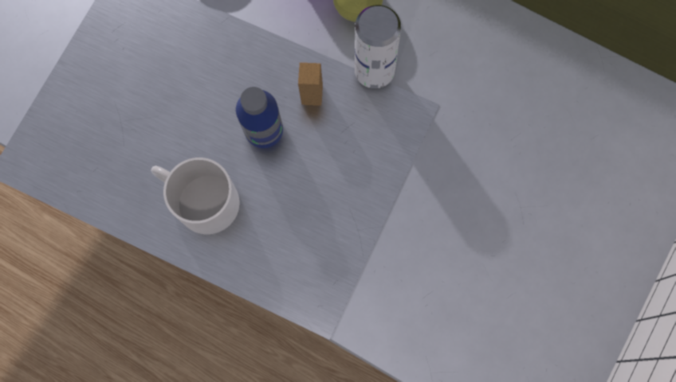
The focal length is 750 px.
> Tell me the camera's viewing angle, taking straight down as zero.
Approx. 14 degrees.
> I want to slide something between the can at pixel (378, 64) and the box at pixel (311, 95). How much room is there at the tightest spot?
Approx. 4.5 cm.
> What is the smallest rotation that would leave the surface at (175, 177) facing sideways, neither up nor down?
Approx. 0 degrees.
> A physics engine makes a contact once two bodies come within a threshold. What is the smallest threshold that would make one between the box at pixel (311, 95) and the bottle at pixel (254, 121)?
Approx. 3.4 cm.
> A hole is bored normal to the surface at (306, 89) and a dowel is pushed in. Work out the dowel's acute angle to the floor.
Approx. 0 degrees.
